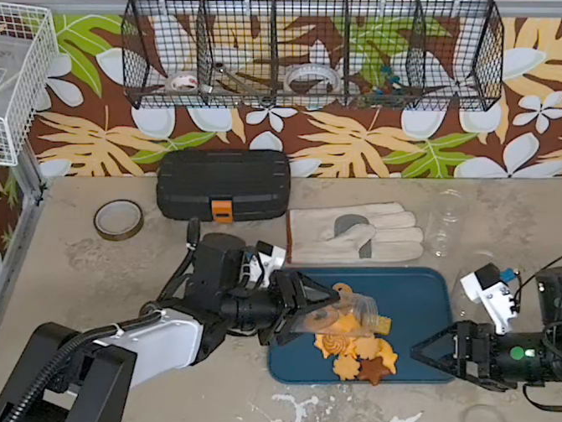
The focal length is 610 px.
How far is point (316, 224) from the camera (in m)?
1.166
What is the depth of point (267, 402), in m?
0.948
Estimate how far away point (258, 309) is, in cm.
82.3
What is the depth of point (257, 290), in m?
0.839
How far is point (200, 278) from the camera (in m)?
0.768
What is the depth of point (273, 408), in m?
0.942
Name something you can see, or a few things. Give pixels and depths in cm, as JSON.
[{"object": "clear jar brown cookies", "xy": [445, 230], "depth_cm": 111.5}, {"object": "brown star cookie", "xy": [371, 369], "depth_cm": 95.4}, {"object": "black tool case", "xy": [214, 186], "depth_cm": 115.6}]
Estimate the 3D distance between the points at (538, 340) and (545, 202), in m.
0.606
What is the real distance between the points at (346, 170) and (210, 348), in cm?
62.6
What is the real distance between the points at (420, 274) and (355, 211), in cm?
17.9
